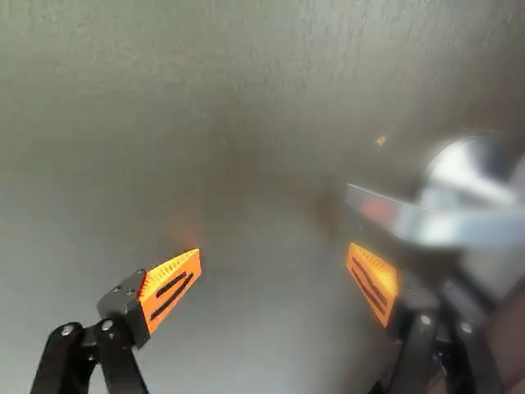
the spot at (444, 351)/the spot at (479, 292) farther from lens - The spot at (479, 292).
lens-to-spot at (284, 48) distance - 130 mm.
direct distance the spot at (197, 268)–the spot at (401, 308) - 158 mm.
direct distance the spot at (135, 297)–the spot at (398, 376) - 135 mm.
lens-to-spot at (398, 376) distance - 79 mm.
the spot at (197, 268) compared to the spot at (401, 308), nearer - The spot at (401, 308).
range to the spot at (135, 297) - 112 mm.
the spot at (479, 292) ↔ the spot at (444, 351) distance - 578 mm.
